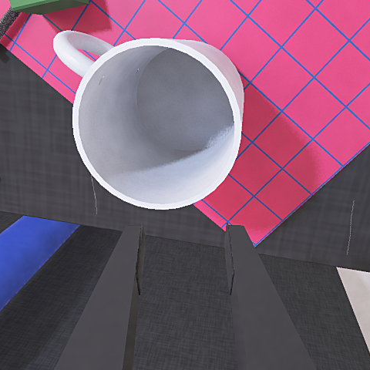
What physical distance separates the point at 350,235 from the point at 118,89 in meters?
0.21

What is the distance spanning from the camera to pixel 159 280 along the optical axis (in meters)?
0.80

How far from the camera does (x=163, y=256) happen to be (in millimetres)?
888

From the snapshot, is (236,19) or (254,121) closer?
(236,19)

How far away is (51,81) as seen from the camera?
295 mm

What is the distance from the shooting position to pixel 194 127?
0.29 meters

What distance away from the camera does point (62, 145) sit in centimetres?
31.4

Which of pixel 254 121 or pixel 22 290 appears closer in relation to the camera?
pixel 254 121

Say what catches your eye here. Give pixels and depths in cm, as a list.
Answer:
- mug [155,116]: 28.7 cm

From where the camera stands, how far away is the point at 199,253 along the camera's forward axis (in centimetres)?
91.3

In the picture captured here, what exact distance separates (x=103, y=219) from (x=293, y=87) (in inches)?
7.47

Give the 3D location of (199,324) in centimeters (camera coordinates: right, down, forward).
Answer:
(2.7, 25.3, 68.8)

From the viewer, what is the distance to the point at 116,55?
0.582 feet

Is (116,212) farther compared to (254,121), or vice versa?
(116,212)

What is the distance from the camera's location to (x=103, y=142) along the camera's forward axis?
21.5 centimetres

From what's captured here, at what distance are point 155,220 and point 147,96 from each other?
10.5 cm

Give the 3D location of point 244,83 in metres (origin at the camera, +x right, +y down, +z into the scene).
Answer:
(0.043, -0.073, 0.273)

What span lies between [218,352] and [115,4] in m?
0.55
